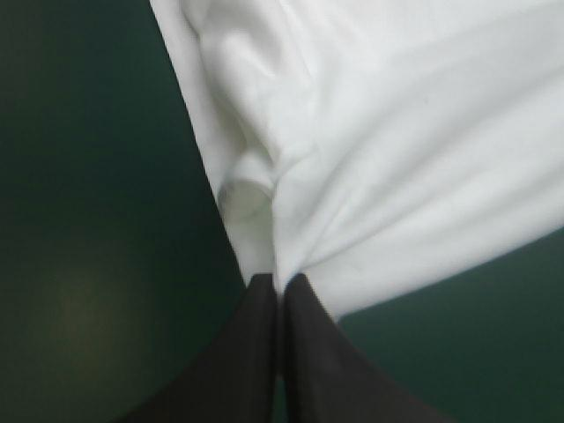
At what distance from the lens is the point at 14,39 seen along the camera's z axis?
0.816 ft

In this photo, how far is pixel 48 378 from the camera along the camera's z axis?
0.239 meters

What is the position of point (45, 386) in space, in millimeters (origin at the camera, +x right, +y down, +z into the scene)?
(-126, 107, 239)

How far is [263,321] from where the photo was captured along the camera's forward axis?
0.297ft

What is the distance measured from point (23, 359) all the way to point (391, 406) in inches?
9.56

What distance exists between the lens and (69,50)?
0.821 ft

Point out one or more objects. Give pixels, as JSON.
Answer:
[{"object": "cloth", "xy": [370, 159]}]

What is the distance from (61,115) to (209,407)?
0.752 feet

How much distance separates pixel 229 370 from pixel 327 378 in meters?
0.016

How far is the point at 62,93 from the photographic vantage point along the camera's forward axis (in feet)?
0.815

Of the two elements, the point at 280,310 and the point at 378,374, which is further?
the point at 280,310

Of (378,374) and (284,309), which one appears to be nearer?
(378,374)

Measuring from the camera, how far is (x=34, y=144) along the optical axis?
246mm

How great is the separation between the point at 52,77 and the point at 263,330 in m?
0.223

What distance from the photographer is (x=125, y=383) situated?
0.241m

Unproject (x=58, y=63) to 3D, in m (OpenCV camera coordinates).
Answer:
(-0.124, -0.071, 0.249)

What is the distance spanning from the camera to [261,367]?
7.8cm

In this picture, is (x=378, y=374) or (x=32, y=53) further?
(x=32, y=53)
